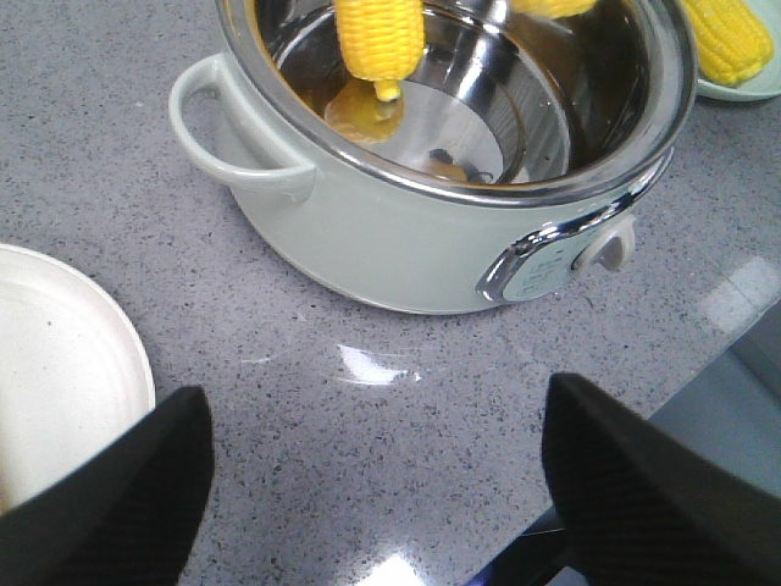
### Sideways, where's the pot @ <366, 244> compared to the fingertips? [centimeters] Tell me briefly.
That's 0.1 centimetres to the left.

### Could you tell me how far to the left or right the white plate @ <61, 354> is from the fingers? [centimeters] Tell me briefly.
Approximately 15.3 centimetres to the left.

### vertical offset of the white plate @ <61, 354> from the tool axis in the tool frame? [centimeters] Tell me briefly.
The gripper should go 7.9 centimetres down.

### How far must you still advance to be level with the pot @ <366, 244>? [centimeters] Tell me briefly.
15.8 centimetres ahead.

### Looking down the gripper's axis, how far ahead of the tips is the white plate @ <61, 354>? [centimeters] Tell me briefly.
About 16.6 centimetres along the axis.

